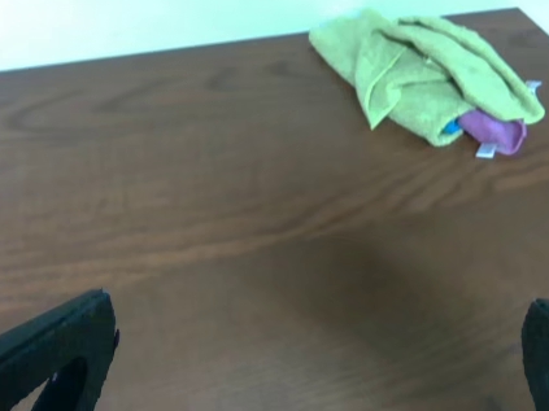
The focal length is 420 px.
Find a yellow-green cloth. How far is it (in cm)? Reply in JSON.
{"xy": [427, 73], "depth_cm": 49.8}
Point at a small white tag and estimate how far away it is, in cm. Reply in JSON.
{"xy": [488, 149], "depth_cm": 49.3}
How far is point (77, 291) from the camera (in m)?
0.374
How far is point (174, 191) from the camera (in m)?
0.448
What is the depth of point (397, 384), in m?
0.341
